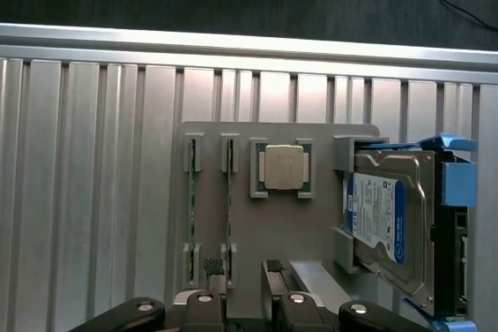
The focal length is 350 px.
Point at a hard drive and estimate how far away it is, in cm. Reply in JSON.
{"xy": [408, 237], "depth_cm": 23.3}
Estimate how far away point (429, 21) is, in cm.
127.4
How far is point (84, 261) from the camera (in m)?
0.353
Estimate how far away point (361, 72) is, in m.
0.369
